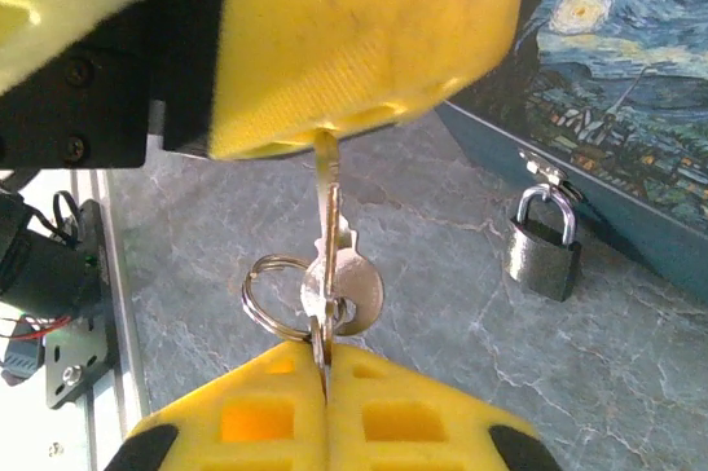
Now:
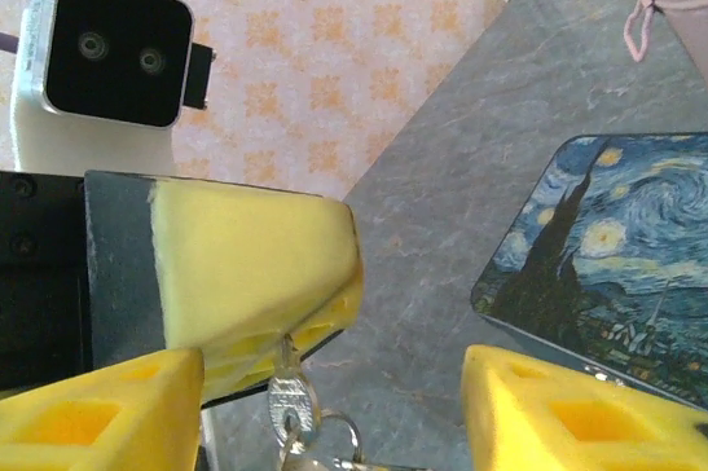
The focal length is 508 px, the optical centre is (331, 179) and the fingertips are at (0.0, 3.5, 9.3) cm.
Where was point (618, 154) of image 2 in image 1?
out of view
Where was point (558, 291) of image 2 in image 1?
[511, 68]
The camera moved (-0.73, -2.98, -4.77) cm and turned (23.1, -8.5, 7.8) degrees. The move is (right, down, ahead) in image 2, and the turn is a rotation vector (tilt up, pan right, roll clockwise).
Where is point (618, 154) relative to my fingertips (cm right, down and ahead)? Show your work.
In image 1: out of view, so can't triangulate
Estimated depth ≈ 27.6 cm
Right of the camera = (x − centre x) × depth / focal length = (618 − 331) × 27.6 / 508 = 15.6 cm
Down from the camera = (y − centre y) × depth / focal length = (154 − 179) × 27.6 / 508 = -1.4 cm
Offset = (right, down, depth) − fingertips = (15.6, -1.4, 27.6) − (0.0, 3.5, 9.3) = (15.6, -4.9, 18.3) cm
Is that point where the fingertips would close? no
